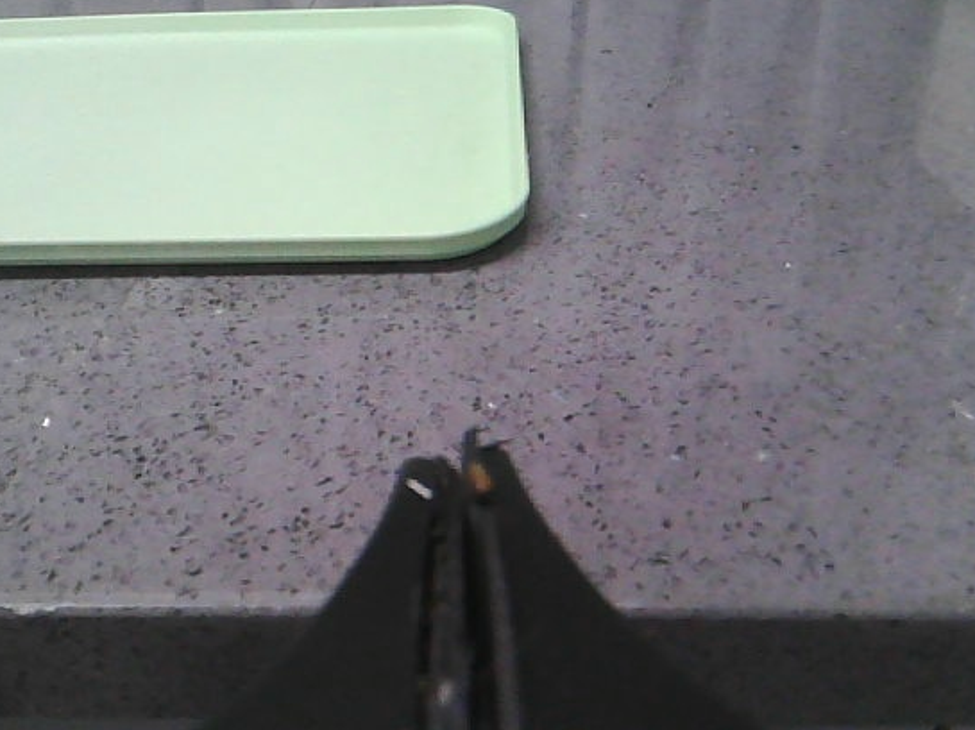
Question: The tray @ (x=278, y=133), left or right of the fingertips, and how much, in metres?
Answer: 0.076 m to the left

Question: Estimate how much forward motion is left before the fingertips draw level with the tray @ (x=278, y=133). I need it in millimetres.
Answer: approximately 283 mm

